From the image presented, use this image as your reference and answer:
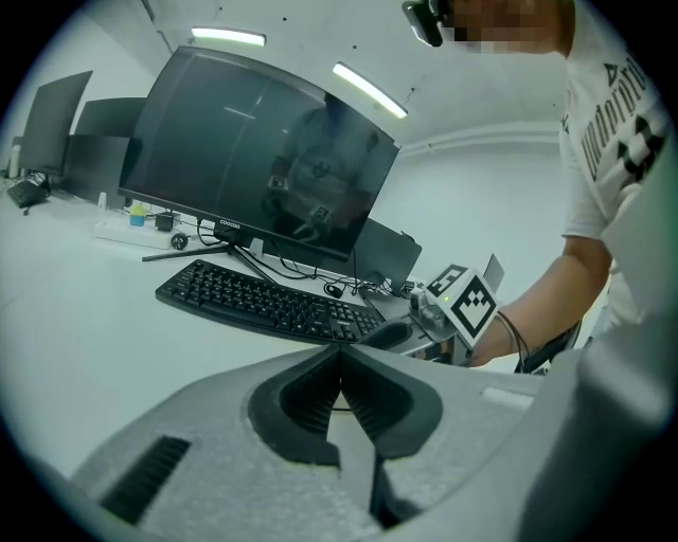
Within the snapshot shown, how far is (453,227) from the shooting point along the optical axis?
1964 mm

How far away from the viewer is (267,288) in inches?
12.04

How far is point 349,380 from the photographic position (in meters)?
0.096

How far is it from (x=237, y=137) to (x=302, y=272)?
396 mm

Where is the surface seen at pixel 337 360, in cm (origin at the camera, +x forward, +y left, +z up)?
(10.1, 0.1, -6.4)

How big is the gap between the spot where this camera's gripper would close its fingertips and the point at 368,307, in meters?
0.331

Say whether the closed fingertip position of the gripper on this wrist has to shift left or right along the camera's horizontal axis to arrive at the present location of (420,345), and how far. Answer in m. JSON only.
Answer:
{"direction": "right", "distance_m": 0.080}

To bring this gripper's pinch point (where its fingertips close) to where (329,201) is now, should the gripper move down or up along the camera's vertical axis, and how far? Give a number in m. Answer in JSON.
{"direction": "up", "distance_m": 0.211}

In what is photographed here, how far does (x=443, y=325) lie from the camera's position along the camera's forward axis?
0.512 feet

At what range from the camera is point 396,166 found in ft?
10.375

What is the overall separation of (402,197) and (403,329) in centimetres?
329.9

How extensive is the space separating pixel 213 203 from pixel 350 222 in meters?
0.324

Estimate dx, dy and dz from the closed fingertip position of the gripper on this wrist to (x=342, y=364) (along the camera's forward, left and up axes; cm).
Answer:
(-0.7, 0.6, -1.6)

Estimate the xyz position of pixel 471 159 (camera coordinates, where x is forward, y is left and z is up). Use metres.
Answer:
(1.738, -2.022, 1.652)

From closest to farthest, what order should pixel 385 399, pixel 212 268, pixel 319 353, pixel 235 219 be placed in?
1. pixel 385 399
2. pixel 319 353
3. pixel 212 268
4. pixel 235 219

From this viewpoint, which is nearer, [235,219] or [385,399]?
[385,399]

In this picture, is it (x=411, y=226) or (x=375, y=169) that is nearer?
(x=375, y=169)

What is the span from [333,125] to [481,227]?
228.9 centimetres

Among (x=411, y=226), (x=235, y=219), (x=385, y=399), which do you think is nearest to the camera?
(x=385, y=399)

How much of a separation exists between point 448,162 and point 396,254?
273.1cm

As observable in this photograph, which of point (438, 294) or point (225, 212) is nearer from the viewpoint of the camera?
point (438, 294)

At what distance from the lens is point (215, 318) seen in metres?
0.200

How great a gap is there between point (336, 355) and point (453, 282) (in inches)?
5.98

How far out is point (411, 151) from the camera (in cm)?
260.0

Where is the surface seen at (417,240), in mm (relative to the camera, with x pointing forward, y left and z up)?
(2468, -1297, 439)

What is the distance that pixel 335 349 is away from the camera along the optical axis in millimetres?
103

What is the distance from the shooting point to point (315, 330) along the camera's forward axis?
0.840 feet
